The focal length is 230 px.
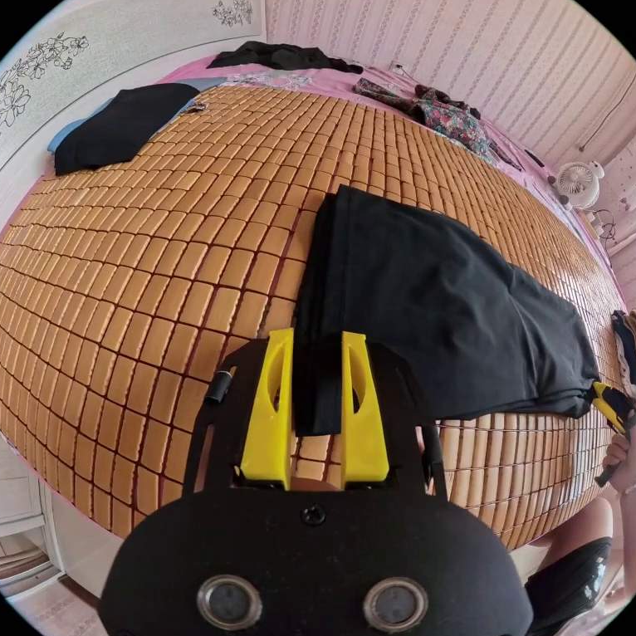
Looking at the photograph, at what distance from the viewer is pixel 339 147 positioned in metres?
0.40

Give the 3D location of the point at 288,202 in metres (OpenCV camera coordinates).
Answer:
(-0.043, -0.168, 0.315)

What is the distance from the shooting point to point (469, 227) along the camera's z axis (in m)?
0.38

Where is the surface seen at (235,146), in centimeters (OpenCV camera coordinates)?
(-15.7, -32.6, 36.1)

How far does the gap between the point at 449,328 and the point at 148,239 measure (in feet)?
1.30

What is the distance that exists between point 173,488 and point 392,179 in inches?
21.45

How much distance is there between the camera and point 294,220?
301 millimetres

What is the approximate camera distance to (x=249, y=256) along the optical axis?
0.857 ft

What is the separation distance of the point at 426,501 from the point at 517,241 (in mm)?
635

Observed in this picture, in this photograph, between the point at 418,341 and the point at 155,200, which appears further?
the point at 155,200

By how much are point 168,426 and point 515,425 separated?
431 millimetres

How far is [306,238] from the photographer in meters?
0.29

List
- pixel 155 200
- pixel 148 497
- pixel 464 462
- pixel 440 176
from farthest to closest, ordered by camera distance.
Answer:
1. pixel 440 176
2. pixel 155 200
3. pixel 464 462
4. pixel 148 497

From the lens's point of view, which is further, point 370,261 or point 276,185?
point 276,185

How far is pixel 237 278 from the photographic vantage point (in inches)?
9.76

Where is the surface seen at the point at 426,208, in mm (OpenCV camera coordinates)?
(189, -194, 361)

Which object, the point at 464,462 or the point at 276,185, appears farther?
the point at 276,185

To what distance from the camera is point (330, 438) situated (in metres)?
0.20

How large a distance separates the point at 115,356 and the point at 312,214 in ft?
0.99

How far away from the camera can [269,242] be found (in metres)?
0.28

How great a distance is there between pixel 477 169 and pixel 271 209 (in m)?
0.68

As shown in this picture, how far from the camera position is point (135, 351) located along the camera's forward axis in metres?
0.20

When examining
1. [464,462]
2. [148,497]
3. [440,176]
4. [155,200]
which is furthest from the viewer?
[440,176]
